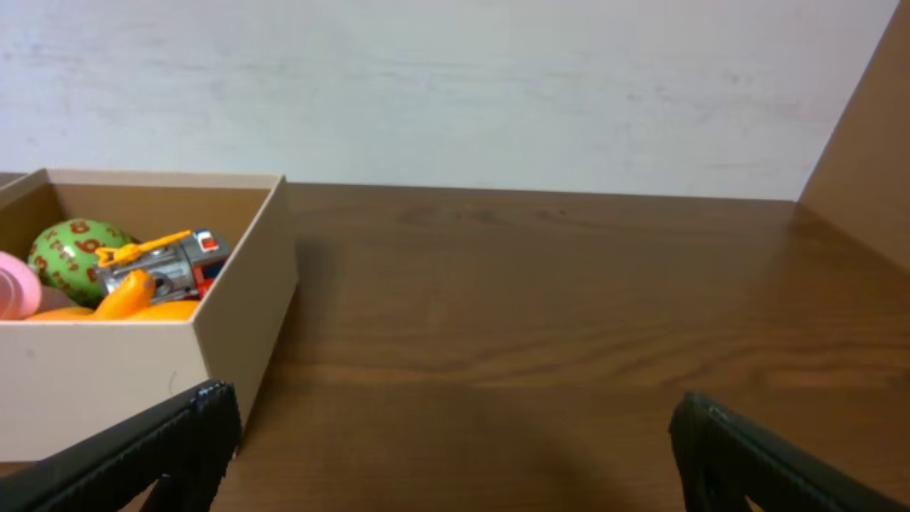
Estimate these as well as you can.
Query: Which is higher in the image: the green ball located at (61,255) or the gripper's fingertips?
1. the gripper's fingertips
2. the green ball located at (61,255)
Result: 2. the green ball located at (61,255)
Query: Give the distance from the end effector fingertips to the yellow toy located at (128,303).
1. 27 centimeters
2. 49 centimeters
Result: 1. 27 centimeters
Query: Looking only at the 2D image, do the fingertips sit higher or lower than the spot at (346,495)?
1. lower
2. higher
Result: 2. higher
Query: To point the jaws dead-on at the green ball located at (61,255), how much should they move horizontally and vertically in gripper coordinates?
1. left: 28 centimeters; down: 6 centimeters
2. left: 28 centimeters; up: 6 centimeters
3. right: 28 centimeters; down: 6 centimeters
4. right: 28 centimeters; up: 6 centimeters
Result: 1. left: 28 centimeters; down: 6 centimeters
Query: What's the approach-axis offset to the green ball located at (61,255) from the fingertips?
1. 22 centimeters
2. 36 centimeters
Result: 1. 22 centimeters
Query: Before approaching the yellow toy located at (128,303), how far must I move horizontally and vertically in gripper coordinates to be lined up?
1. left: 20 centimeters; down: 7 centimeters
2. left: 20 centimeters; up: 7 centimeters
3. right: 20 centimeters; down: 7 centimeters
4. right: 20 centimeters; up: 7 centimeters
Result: 1. left: 20 centimeters; down: 7 centimeters
